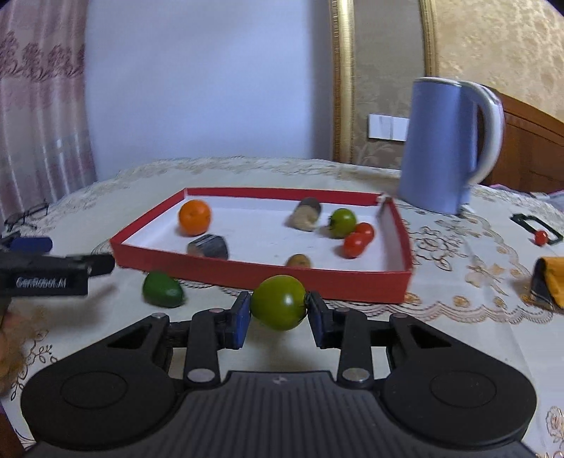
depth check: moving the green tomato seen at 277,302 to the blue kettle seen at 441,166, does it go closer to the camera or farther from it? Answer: farther
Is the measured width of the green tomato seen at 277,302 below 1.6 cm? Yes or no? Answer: no
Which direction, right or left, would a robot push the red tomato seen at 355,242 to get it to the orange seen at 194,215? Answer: left
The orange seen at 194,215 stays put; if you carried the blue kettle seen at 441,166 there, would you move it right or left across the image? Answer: left
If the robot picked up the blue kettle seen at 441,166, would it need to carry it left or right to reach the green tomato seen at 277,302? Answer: left
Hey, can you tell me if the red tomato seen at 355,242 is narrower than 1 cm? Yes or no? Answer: no
